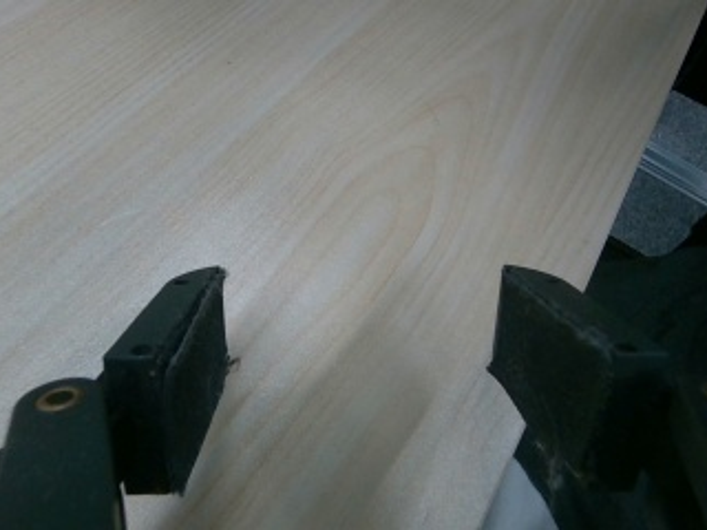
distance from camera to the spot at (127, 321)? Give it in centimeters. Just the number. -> 11
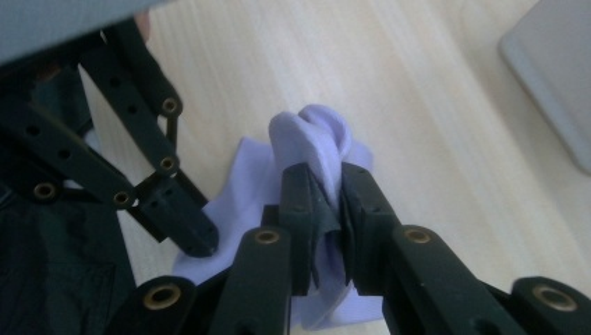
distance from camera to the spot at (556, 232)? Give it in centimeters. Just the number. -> 17
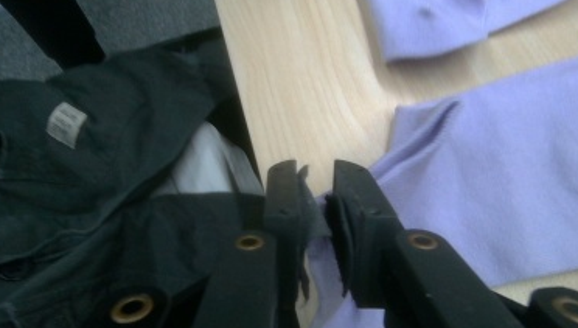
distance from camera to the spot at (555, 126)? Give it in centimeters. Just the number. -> 15
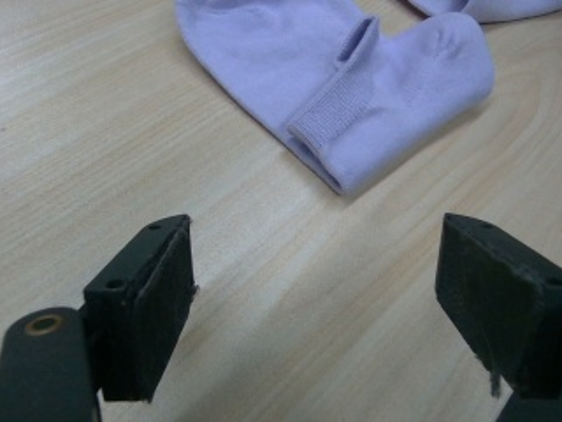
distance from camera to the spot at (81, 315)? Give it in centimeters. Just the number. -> 7
